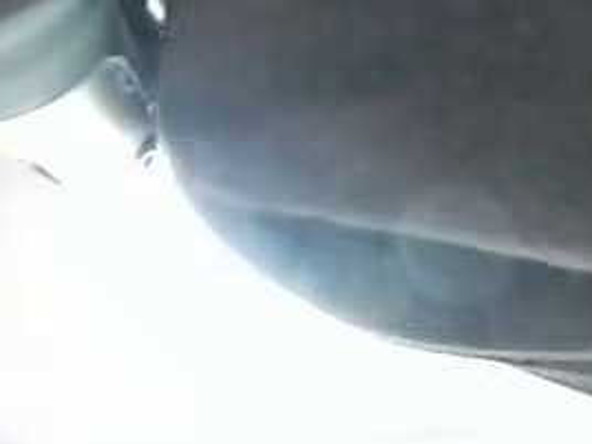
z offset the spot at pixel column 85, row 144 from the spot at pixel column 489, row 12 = 3.9 inches
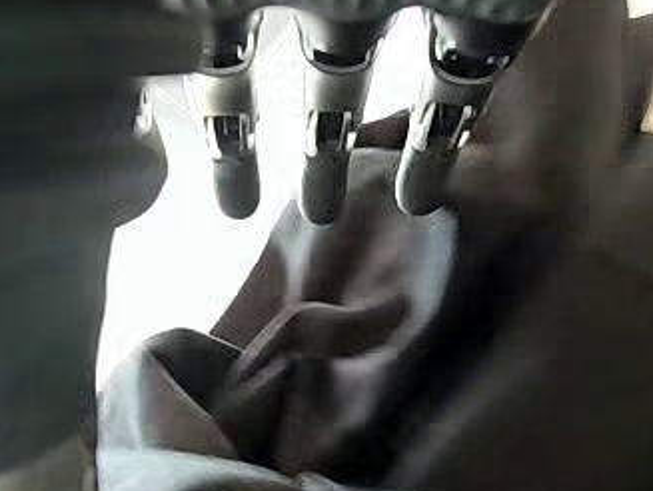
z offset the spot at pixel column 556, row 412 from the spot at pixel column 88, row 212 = 4.2 inches
